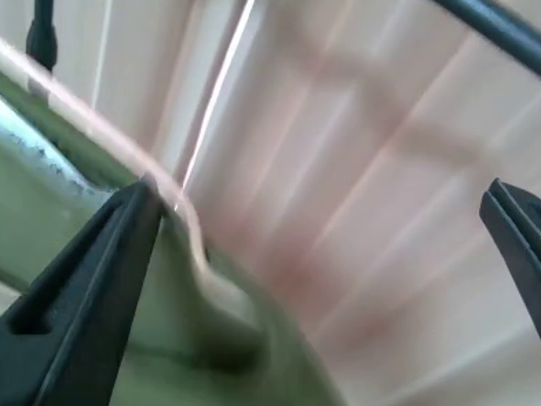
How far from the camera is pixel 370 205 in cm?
73.2

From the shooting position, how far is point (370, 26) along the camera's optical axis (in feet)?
1.864

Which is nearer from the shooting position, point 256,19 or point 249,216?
point 256,19

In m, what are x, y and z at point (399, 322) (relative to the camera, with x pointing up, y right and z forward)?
(-0.234, 0.254, 0.857)

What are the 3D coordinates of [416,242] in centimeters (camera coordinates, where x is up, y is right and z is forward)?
(-6.7, 24.4, 73.3)

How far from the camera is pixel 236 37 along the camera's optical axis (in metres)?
0.670

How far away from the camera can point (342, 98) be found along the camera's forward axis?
2.115ft

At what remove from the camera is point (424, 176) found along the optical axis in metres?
0.657

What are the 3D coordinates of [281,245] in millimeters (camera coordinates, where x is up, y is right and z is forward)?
(-85, 24, 883)

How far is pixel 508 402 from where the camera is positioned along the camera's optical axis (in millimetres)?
855

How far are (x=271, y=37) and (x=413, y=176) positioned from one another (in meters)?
0.289

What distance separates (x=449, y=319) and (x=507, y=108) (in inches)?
16.31

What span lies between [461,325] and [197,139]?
1.902 ft

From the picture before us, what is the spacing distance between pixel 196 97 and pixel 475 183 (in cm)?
45.4

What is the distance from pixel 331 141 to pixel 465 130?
197mm

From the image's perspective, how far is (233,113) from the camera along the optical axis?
74.8cm

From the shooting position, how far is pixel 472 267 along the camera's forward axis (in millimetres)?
707

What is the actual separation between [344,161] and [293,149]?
87 mm

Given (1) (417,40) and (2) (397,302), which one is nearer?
(1) (417,40)

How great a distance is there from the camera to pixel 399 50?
1.854ft
